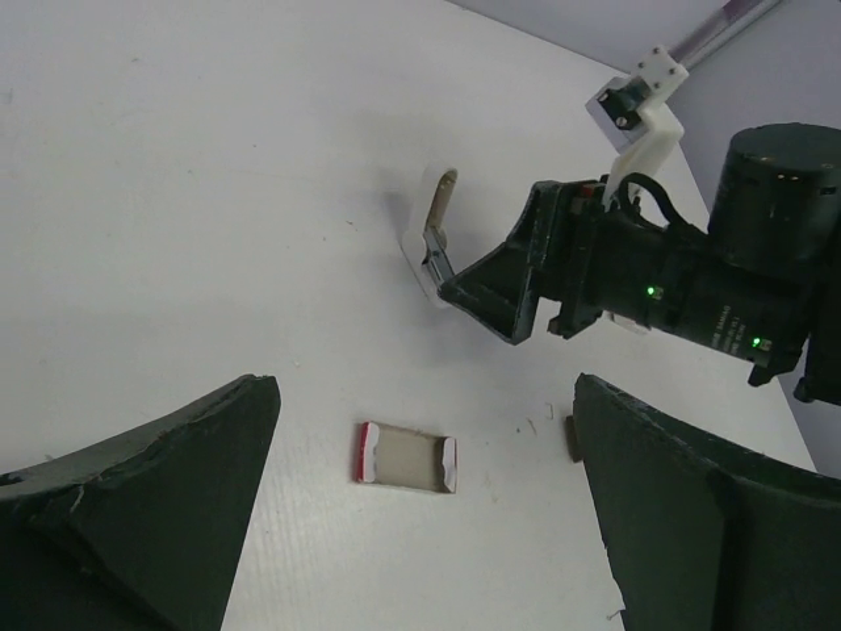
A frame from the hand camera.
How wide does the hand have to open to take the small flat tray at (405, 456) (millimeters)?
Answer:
Width-wise, the small flat tray at (405, 456) comes in at 39 mm.
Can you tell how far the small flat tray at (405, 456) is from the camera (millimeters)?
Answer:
The camera is separated from the small flat tray at (405, 456) by 345 mm.
